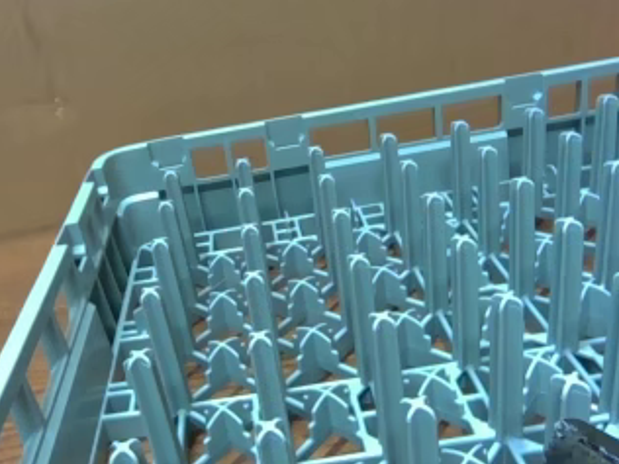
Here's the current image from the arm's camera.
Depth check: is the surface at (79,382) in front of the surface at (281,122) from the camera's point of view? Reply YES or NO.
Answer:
YES.
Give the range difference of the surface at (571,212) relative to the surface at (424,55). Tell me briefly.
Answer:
That's about -12.0 cm.
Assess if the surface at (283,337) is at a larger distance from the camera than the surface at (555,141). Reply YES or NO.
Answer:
NO.
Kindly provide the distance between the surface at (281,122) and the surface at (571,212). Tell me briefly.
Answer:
Looks like 21.8 cm.
